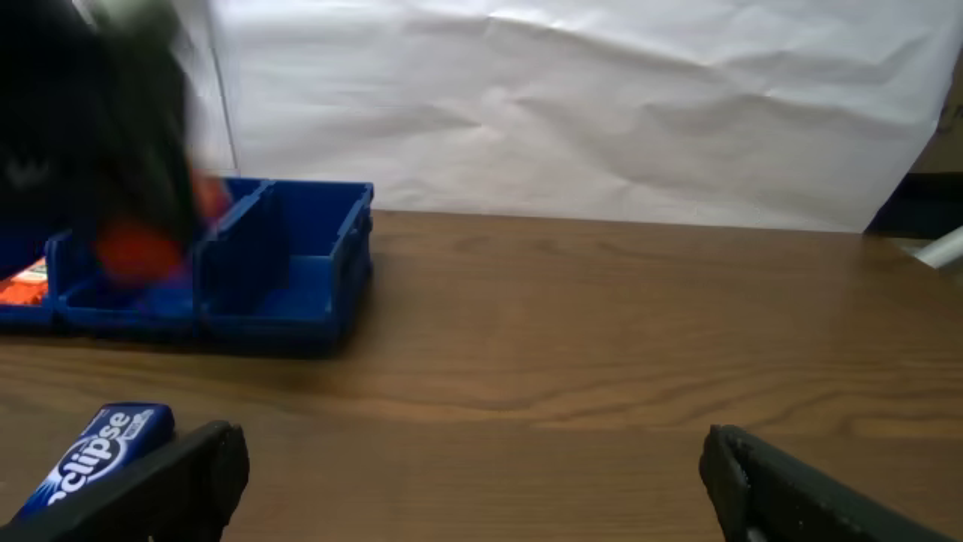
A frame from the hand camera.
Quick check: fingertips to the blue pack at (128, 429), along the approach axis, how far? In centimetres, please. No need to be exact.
Around 12 centimetres forward.
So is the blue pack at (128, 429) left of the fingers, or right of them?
Left, as far as I can tell.
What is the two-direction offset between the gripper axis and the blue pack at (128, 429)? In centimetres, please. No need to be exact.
Move 20 centimetres left and 13 centimetres down.
